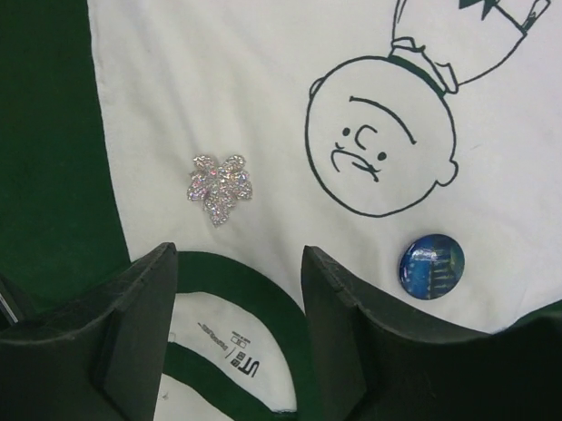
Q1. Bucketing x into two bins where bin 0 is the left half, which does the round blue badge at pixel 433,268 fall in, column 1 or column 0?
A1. Column 1

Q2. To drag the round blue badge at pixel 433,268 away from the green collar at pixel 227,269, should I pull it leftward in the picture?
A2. No

